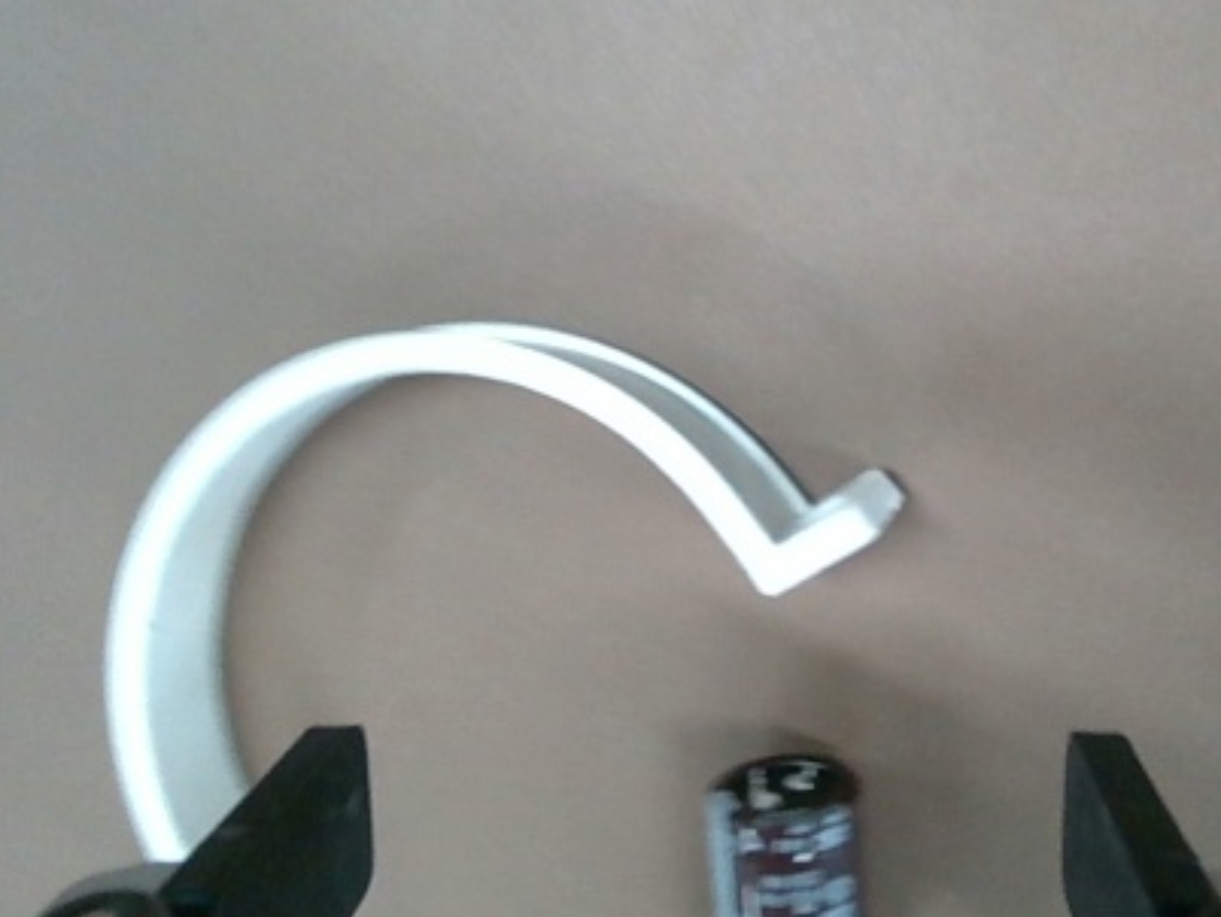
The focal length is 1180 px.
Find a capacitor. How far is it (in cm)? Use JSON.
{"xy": [785, 845], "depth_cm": 22.2}
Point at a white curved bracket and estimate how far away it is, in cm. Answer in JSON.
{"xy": [177, 754], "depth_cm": 26.0}
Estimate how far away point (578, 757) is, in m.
0.259
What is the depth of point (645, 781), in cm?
25.6
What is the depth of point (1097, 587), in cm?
23.0
